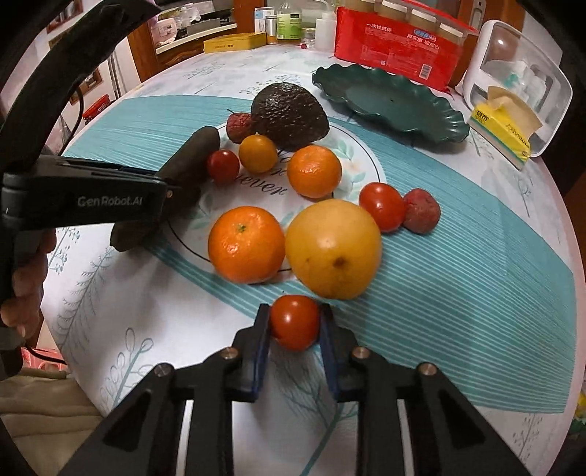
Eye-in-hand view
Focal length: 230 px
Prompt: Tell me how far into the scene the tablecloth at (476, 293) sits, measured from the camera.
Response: 0.133 metres

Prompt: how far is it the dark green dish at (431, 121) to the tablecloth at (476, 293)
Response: 0.250 metres

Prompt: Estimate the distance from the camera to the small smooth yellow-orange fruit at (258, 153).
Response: 0.159 metres

